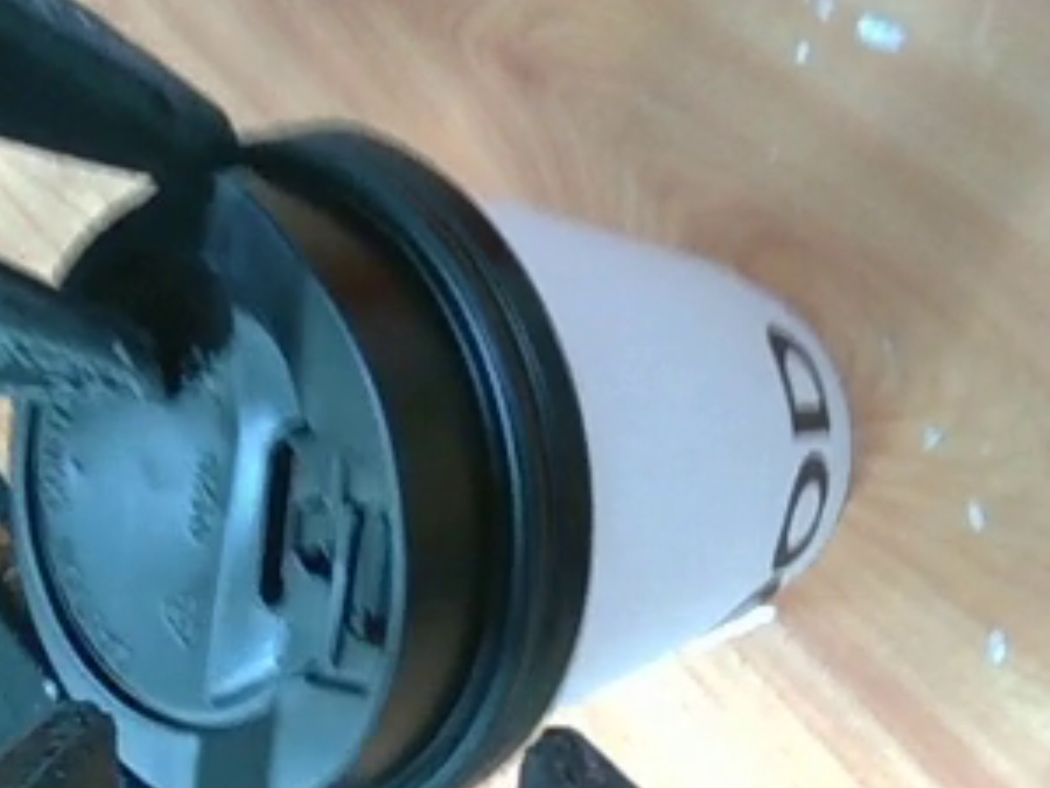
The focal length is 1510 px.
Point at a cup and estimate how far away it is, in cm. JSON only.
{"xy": [484, 471], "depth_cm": 15.9}
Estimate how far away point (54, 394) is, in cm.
19.2
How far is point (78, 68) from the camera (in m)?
0.180
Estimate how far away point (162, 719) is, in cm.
19.5
